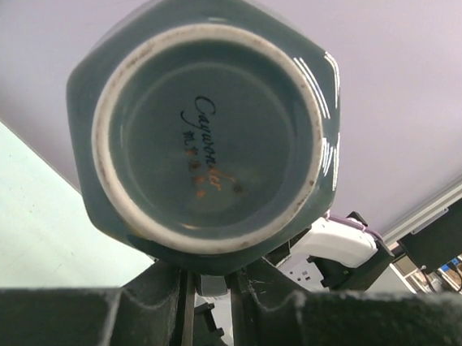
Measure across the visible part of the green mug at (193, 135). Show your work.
Real size ≈ 5.9 cm
Opposite edges: (71, 135), (338, 135)
Size in the image = 338 − 71 = 267 px
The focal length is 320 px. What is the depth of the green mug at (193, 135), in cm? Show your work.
Distance from the camera = focal length × real size / size in the image = 320 × 5.9 / 267 = 7.1 cm
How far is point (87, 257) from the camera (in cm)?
62.4
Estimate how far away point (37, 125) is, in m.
0.763
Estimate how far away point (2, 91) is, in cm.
74.1
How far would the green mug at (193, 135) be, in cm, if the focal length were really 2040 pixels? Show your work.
Distance from the camera = focal length × real size / size in the image = 2040 × 5.9 / 267 = 45.1 cm
